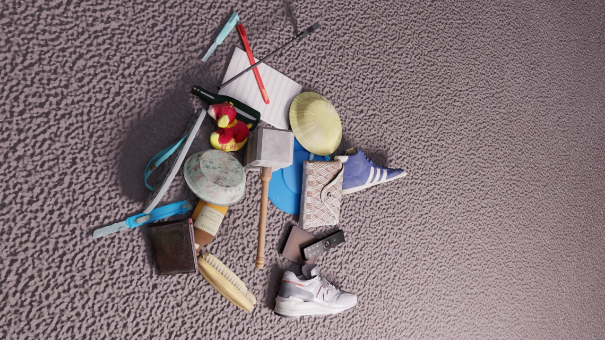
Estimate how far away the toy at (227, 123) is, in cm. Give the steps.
Opposite edges: (229, 101), (229, 151)
Physical size across the line of sight ≈ 11.9 cm
Size in pixels = 151 - 101 = 50 px
Focal length ≈ 430 px
Depth = focal length × physical size / size in pixels = 430 × 11.9 / 50 = 102.3 cm
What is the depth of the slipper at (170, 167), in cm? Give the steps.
Opposite edges: (201, 108), (147, 213)
Physical size across the line of sight ≈ 25.7 cm
Size in pixels = √((201 - 147)² + (213 - 108)²) = 118 px
Depth = focal length × physical size / size in pixels = 430 × 25.7 / 118 = 93.7 cm
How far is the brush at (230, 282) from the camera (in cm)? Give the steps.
Opposite edges: (198, 257), (253, 308)
Physical size across the line of sight ≈ 17.7 cm
Size in pixels = √((253 - 198)² + (308 - 257)²) = 75 px
Depth = focal length × physical size / size in pixels = 430 × 17.7 / 75 = 101.5 cm
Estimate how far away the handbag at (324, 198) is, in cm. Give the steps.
Opposite edges: (324, 161), (318, 226)
Physical size across the line of sight ≈ 17.4 cm
Size in pixels = √((324 - 318)² + (226 - 161)²) = 65 px
Depth = focal length × physical size / size in pixels = 430 × 17.4 / 65 = 115.1 cm
